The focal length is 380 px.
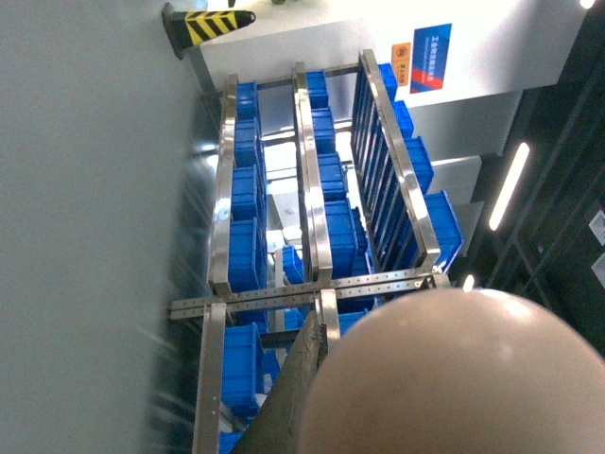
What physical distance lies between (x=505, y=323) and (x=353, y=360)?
32mm

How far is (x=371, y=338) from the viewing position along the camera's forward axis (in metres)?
0.08

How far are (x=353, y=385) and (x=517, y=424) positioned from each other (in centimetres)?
3.0

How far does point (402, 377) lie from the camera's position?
0.239 ft

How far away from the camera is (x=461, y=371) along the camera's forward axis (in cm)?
7.1

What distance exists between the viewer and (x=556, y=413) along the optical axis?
6.6 centimetres

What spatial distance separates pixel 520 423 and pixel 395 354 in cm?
2.4

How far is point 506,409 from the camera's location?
66 millimetres

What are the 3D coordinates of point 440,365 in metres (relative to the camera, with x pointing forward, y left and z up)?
(0.072, -0.025, -0.025)

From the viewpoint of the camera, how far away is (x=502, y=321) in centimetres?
7.7

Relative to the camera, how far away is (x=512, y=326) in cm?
7.6

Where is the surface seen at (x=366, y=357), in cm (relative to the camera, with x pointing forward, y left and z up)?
(7.9, -1.2, -2.5)

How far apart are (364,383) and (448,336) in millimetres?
19

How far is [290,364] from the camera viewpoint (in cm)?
9.4

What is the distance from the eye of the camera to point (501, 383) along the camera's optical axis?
0.224 ft

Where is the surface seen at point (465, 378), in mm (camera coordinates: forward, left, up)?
(70, -29, -26)

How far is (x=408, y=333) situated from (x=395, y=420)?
0.02 meters
